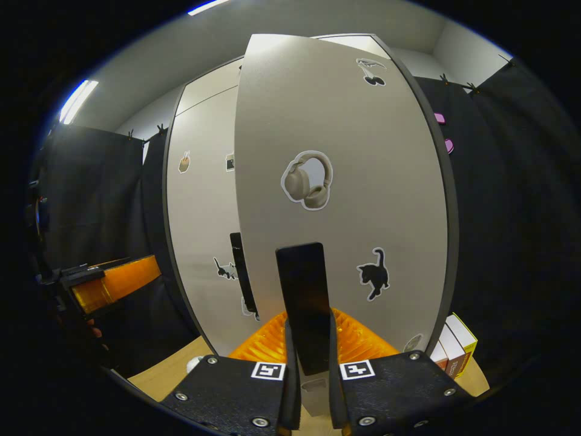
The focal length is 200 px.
Which sits in front relative to the camera, point (x=297, y=183) or point (x=365, y=334)? Point (x=365, y=334).
Work out how far point (x=281, y=204) is from the camera's viewpoint. (in cm) About 15.3 cm from the camera.
Find the distance between point (x=282, y=261) and the camera. (in cm) Approximately 11.9 cm.
Looking at this photo, what's the depth of point (x=248, y=239)? (in cm) Roughly 14.7 cm from the viewpoint.
Is point (x=154, y=177) nearer to the camera than point (x=264, y=184), or the other way round? Point (x=264, y=184) is nearer the lens.
I need the actual distance from point (x=264, y=184) to point (x=365, y=334), not the on-screen one. (in cm) About 14.0 cm.
